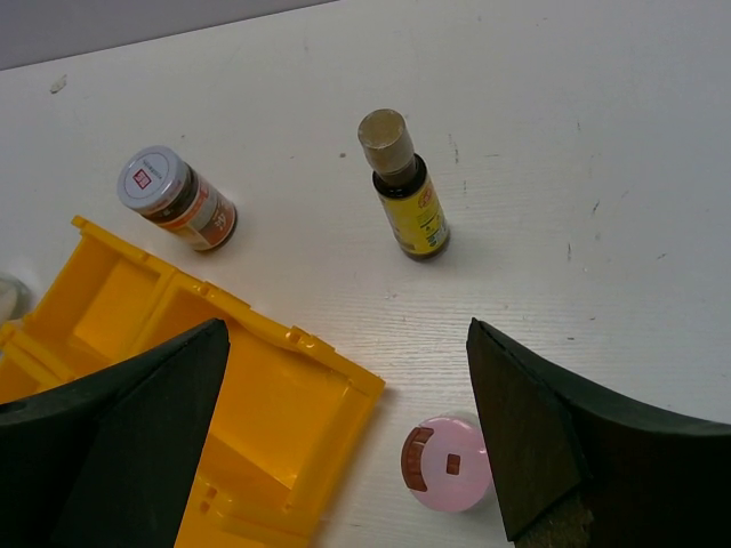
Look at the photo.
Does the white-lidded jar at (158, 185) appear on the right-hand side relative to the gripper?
Nope
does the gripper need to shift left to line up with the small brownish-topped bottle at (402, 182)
Nope
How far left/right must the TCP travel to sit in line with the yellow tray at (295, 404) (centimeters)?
Left 5.3 centimeters
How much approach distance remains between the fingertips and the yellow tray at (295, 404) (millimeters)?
72 millimeters
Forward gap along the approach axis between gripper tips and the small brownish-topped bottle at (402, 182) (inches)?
5.8 inches
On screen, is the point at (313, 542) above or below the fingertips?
Below
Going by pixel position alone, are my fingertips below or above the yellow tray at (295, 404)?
Above
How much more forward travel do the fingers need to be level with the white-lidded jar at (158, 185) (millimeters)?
212 millimeters
